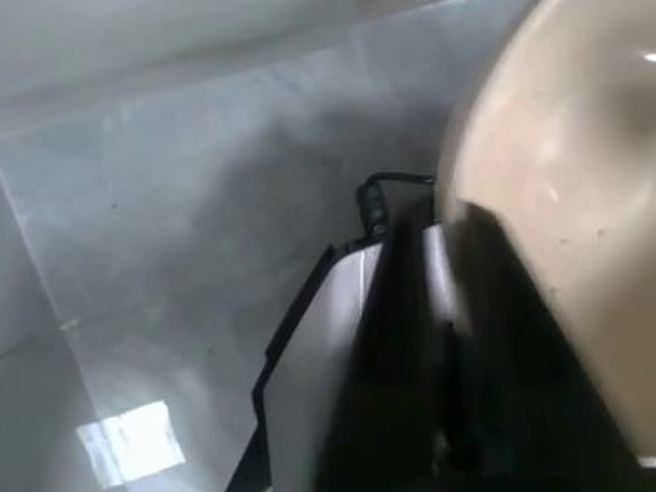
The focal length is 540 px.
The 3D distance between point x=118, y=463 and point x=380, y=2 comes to 67 centimeters.
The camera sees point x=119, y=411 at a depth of 75 centimeters.
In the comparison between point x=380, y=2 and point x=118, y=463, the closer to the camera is point x=380, y=2.
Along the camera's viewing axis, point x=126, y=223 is 71 centimeters out.
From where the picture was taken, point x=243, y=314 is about 73 centimeters away.
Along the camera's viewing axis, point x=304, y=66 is 67 centimeters out.
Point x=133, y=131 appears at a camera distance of 69 centimeters.
